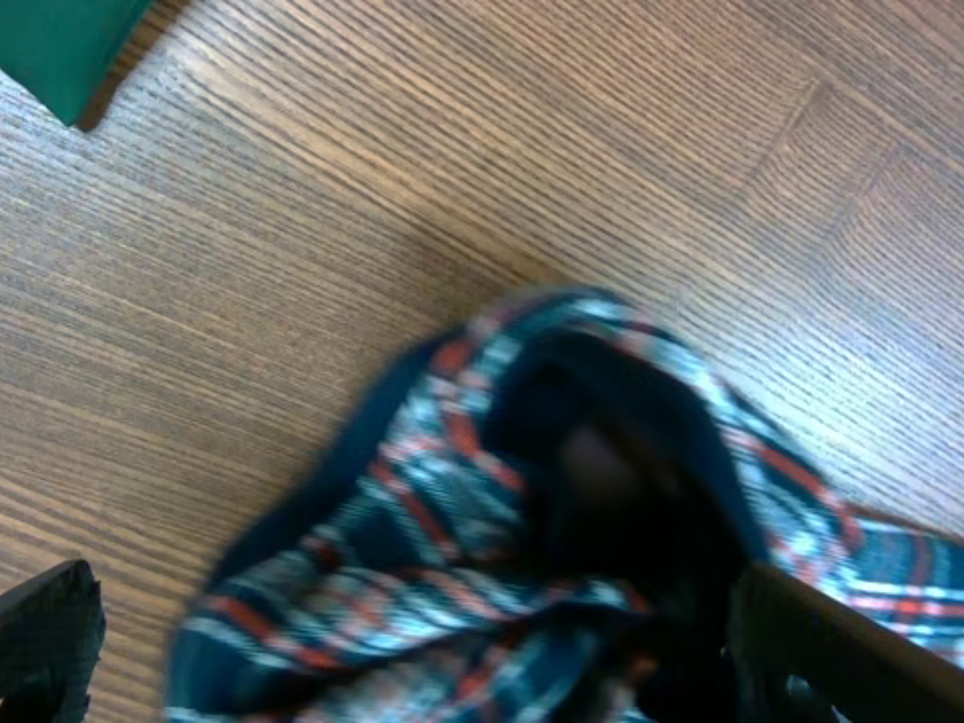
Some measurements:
To centre the green garment located at (51,41), which direction would be counterproductive to pan, right or left?
Answer: right
Is a left pan the correct fix for the green garment located at (51,41) being off-centre?
Answer: yes
